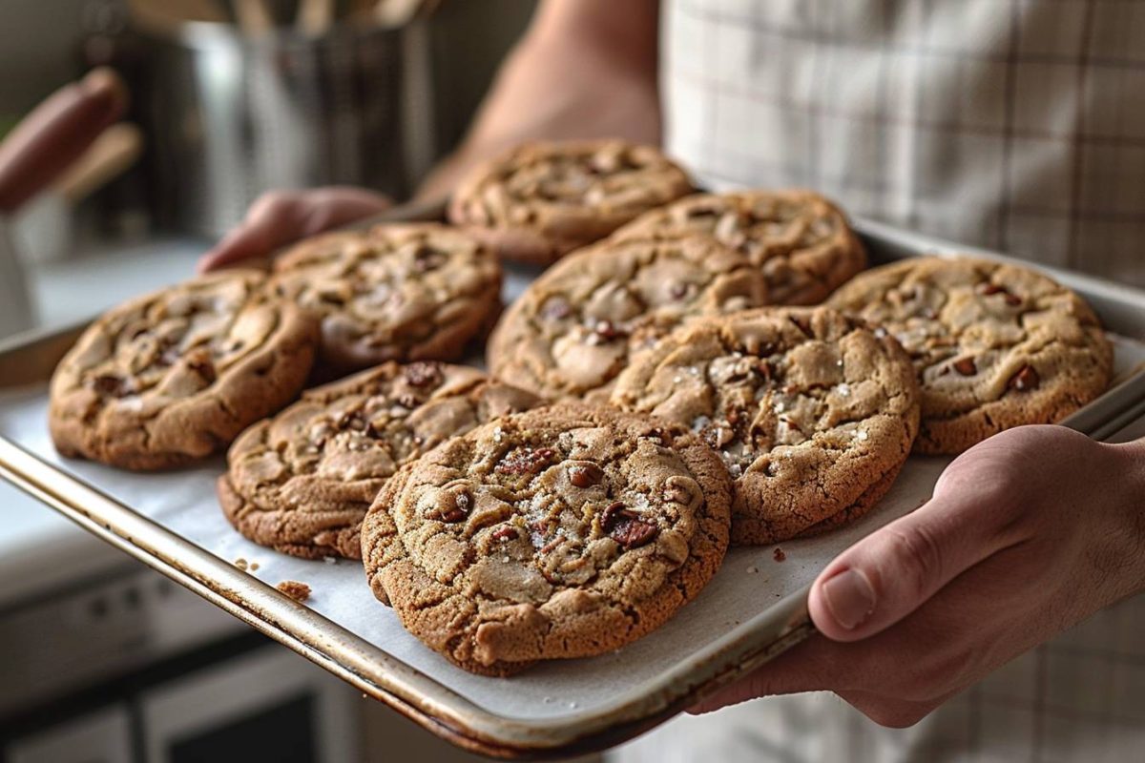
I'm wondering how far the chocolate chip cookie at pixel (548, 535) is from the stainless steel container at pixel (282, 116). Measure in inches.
22.5 inches

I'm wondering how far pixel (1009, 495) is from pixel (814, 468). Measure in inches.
2.7 inches

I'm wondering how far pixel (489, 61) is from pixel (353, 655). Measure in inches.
33.8 inches

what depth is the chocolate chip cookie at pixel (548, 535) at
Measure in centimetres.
61.6 centimetres

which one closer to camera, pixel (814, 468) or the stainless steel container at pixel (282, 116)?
pixel (814, 468)

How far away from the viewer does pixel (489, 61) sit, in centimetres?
139.1 centimetres

